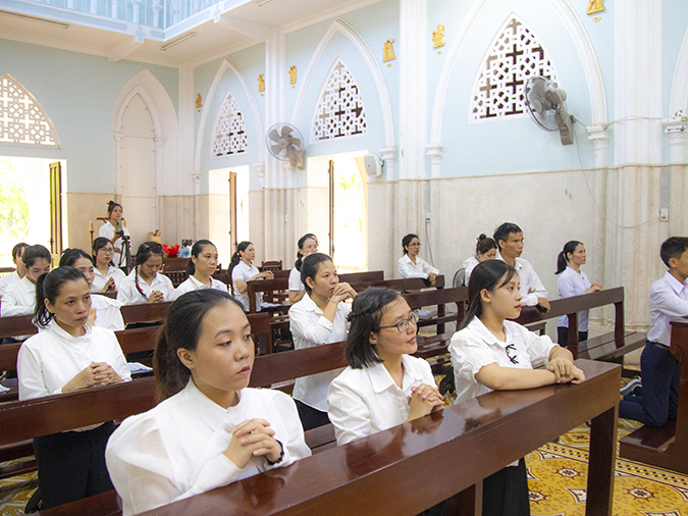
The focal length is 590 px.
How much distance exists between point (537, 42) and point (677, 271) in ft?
13.7

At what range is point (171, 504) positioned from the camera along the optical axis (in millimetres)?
1280

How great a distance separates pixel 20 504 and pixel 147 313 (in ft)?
5.69

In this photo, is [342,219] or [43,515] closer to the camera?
[43,515]

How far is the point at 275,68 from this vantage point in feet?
36.2

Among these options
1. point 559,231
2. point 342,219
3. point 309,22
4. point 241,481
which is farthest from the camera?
point 342,219

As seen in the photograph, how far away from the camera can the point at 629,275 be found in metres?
6.38

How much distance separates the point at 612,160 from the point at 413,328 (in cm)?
539

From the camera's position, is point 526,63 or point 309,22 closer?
point 526,63

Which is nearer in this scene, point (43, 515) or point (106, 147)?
point (43, 515)

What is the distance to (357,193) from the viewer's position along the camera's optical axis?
16756 mm

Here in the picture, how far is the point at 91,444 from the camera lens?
2.61 metres

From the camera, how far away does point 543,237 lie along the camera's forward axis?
7.31 metres

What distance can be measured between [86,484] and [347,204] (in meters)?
14.5

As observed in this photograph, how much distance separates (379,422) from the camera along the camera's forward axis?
2.16 metres

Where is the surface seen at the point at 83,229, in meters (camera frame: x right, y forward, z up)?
(-5.54, 12.35, 0.59)

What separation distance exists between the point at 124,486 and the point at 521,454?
4.03 ft

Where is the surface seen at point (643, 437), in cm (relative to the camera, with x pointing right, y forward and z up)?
(199, 392, -120)

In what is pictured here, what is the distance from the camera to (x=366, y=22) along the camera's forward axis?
9.47m

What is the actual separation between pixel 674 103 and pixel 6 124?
11541 mm

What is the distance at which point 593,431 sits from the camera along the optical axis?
2530 millimetres

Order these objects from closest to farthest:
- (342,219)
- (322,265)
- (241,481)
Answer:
(241,481) < (322,265) < (342,219)

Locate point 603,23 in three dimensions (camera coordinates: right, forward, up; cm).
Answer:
(295, 668, 266)
